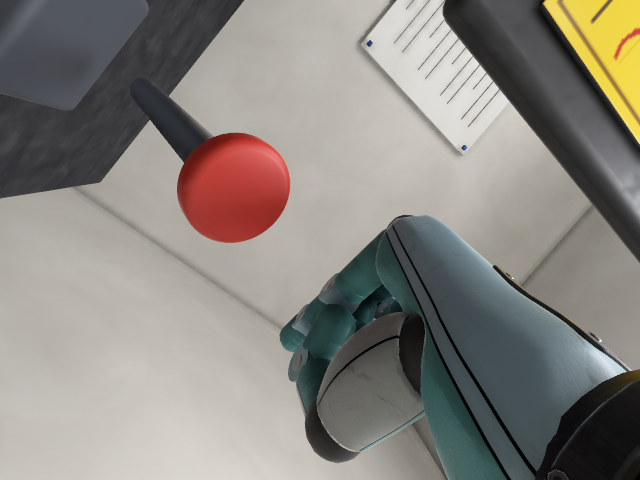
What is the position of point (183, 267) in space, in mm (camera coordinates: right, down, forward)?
(-634, 128, 1605)

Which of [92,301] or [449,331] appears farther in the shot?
[92,301]

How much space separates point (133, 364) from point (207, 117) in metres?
1.079

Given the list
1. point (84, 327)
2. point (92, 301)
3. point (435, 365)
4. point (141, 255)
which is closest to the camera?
point (435, 365)

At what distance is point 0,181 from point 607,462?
0.533 m

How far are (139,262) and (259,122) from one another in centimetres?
78.9

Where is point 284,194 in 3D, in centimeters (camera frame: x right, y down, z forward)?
(-1.5, -1.9, 14.2)

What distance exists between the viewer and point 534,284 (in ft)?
6.548

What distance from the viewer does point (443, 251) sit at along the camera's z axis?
0.109 m

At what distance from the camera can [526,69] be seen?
0.421 metres

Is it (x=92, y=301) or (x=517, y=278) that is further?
(x=517, y=278)

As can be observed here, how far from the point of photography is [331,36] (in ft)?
5.094

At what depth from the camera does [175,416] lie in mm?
824

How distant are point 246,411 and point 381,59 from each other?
1541 mm

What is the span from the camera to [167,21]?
462 mm

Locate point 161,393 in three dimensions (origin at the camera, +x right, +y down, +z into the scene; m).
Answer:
(-0.391, 0.379, 0.854)

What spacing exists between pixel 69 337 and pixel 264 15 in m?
1.412

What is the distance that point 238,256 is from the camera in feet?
5.559

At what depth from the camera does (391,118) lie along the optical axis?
1689mm

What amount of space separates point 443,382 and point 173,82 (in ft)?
2.376

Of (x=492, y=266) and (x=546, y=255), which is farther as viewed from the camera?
(x=546, y=255)

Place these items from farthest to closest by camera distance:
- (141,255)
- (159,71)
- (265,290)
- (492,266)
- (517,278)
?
(517,278)
(265,290)
(141,255)
(159,71)
(492,266)

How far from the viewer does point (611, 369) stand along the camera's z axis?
0.069 m
